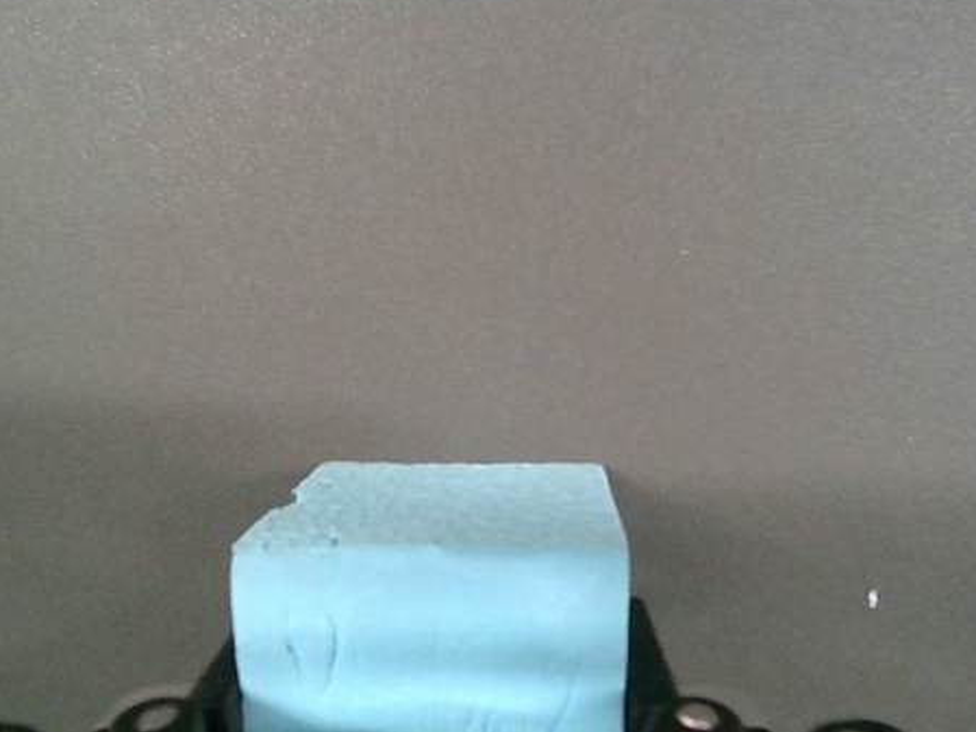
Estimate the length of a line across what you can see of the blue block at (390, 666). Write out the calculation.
Physical span ≈ 5.8 cm
Edge pixels: (240, 666), (624, 666)
Span in the image = 624 - 240 = 384 px
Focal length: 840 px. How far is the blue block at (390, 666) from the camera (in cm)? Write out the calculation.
Depth = focal length * physical span / span in the image = 840 * 5.8 / 384 = 12.7 cm
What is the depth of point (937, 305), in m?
0.172
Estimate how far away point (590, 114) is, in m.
0.172
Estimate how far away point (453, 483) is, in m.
0.165
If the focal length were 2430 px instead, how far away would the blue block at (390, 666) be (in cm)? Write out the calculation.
Depth = focal length * physical span / span in the image = 2430 * 5.8 / 384 = 36.7 cm
